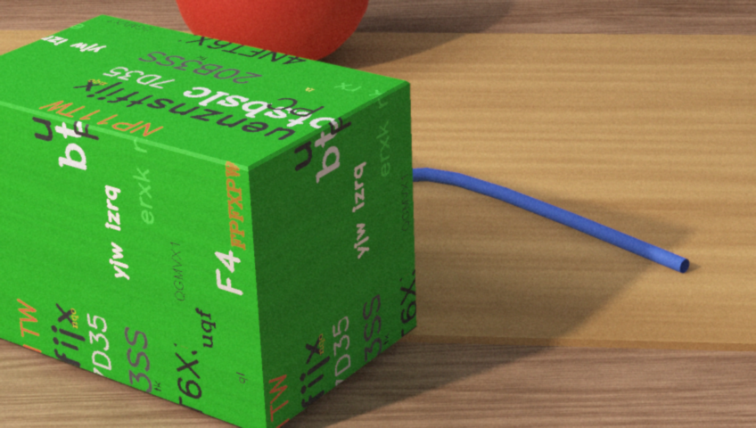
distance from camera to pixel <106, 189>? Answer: 456 mm
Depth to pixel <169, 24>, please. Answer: 775 mm
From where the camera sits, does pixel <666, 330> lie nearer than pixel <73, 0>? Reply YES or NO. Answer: YES
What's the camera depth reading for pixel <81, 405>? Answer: 478 mm
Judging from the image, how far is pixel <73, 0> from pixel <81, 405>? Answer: 372 mm
